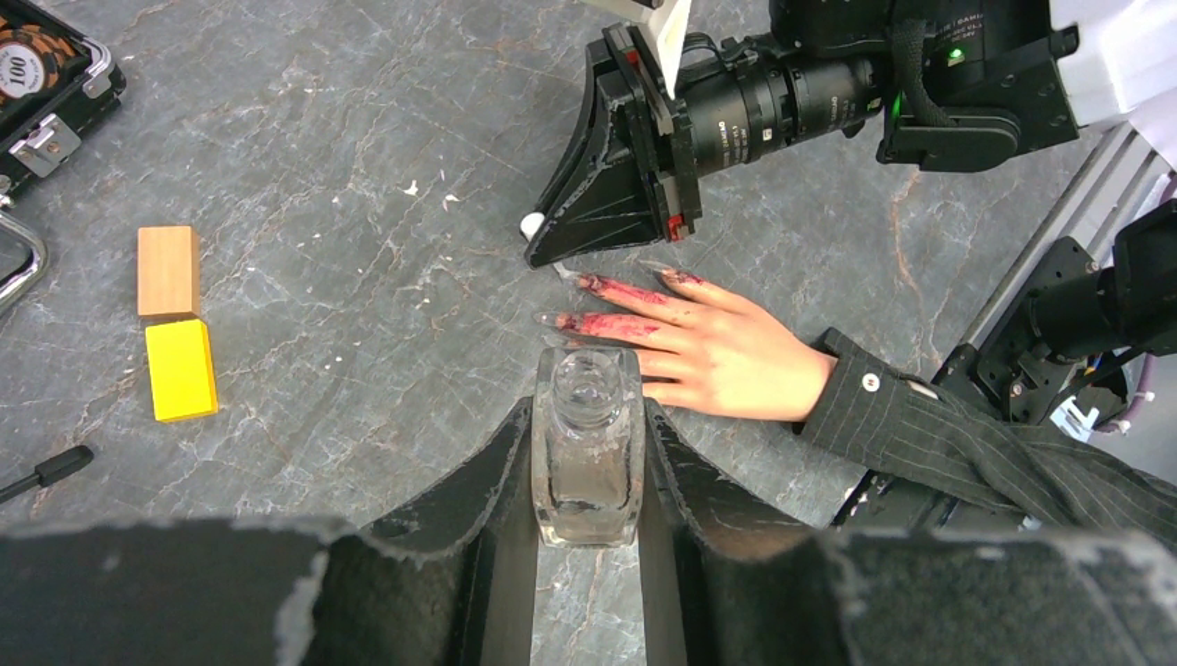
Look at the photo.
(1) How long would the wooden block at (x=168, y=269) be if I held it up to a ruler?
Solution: 5.1 centimeters.
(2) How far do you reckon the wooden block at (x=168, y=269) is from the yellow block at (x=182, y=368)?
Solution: 5.5 centimeters.
